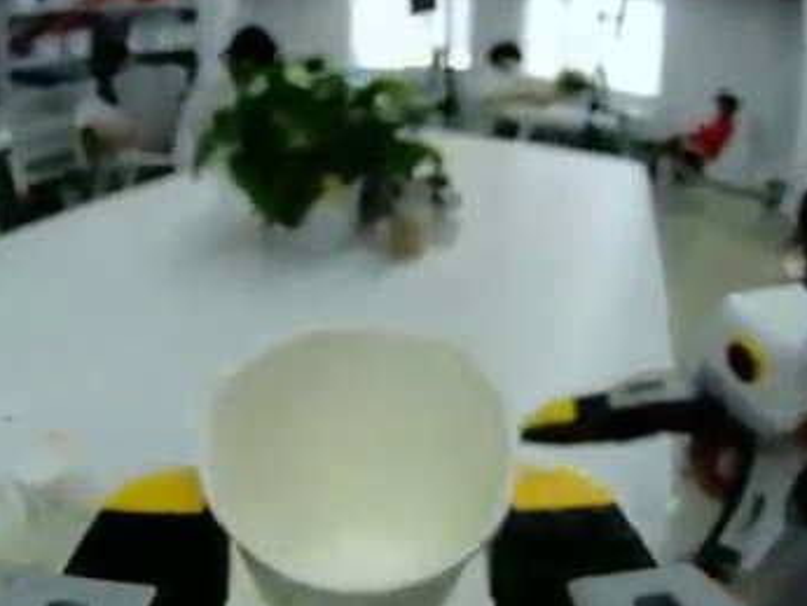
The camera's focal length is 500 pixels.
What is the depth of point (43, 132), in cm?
243.4
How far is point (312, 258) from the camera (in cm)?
80.5
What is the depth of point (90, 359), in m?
0.530
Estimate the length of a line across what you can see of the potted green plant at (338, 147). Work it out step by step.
True span ≈ 37.6 cm
Endpoints: (197, 147), (433, 147)
Span in pixels = 433 - 197 = 236 px
